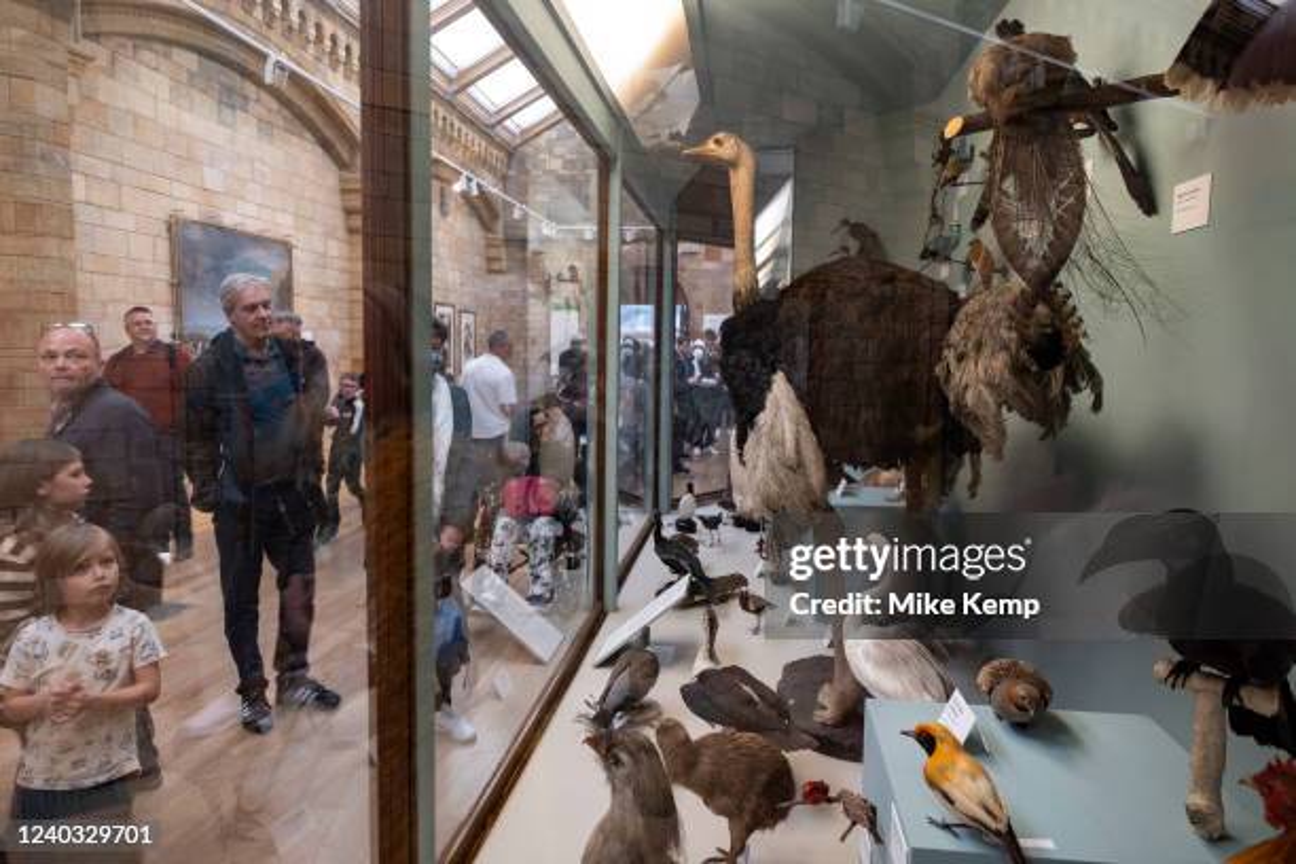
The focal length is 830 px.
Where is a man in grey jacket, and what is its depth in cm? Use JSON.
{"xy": [113, 475], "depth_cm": 235.5}
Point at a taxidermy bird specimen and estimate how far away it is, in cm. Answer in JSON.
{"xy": [829, 369], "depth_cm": 336.5}
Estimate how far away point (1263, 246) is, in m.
2.573
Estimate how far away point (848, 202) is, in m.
3.131
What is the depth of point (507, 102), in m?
3.720
